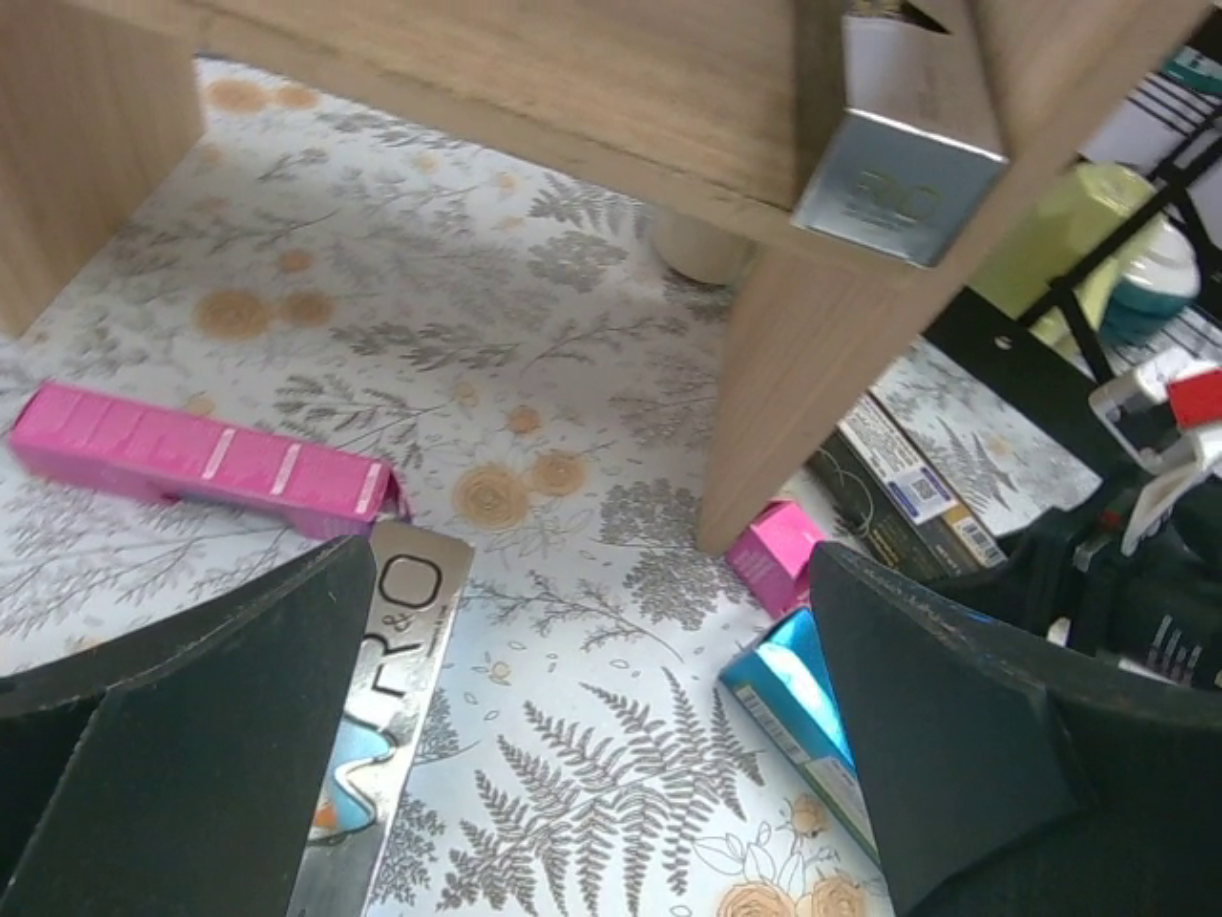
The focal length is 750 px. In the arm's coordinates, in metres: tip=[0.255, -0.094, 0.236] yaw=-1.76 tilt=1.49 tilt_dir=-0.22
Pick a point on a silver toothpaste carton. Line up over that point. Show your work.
Silver toothpaste carton: at (422, 564)
Going straight down, the gripper lands at: (457, 783)
Offset right in the image ≈ -0.028 m
Offset up in the image ≈ 0.080 m
Image right, in the arm's axes = (cos(yaw), sin(yaw)) = (cos(-1.76), sin(-1.76)) = (-0.188, -0.982)
Image up, in the arm's axes = (-sin(yaw), cos(yaw)) = (0.982, -0.188)
Move = offset right * image right + offset up * image up = -0.028 * (-0.188, -0.982) + 0.080 * (0.982, -0.188) = (0.084, 0.012) m
Goal = tip + move = (0.255, -0.094) + (0.084, 0.012) = (0.339, -0.082) m
Distance to move = sqrt(0.084^2 + 0.012^2) = 0.085 m
Lined up to begin with (within 0.02 m)? 0.085 >= 0.02, so no
